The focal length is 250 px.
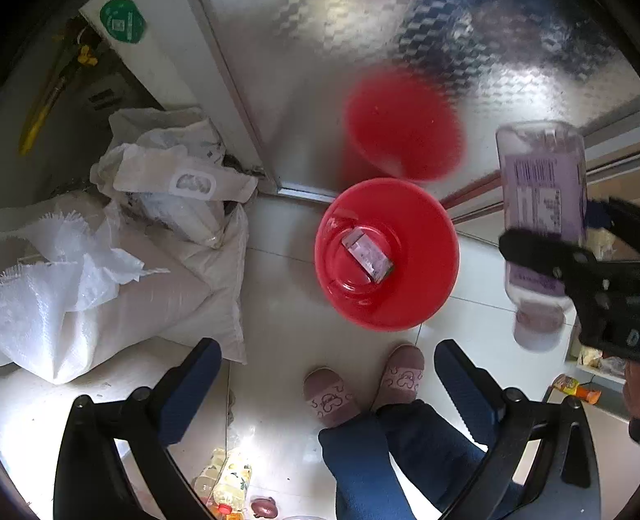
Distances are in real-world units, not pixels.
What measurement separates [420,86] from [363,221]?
0.331m

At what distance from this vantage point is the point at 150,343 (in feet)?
1.013

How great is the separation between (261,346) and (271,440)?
27.9cm

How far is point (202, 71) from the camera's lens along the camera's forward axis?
0.148 m

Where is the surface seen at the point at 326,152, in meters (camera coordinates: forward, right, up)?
(0.311, 0.008, 0.143)

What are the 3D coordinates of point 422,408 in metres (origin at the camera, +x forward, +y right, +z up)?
(0.447, 0.223, -0.323)

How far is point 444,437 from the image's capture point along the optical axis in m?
0.342

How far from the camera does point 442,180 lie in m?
0.308

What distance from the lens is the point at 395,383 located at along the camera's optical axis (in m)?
0.501

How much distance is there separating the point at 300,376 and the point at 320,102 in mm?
539

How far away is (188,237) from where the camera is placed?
0.344m

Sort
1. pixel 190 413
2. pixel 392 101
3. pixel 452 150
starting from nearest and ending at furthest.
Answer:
pixel 190 413 < pixel 392 101 < pixel 452 150

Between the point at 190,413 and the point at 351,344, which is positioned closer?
the point at 190,413

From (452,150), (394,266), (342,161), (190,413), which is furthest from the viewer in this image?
(394,266)

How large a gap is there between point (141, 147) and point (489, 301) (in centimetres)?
78.9

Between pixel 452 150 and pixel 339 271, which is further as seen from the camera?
pixel 339 271

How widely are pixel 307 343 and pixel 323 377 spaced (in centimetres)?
8.7

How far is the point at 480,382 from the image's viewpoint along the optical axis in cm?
6.8

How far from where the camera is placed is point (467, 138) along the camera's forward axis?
0.648 feet

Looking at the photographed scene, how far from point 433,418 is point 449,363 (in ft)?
1.523

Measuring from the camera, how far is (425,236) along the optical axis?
0.393m

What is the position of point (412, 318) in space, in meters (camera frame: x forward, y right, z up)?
(0.347, 0.137, -0.086)

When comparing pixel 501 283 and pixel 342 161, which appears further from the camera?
pixel 501 283
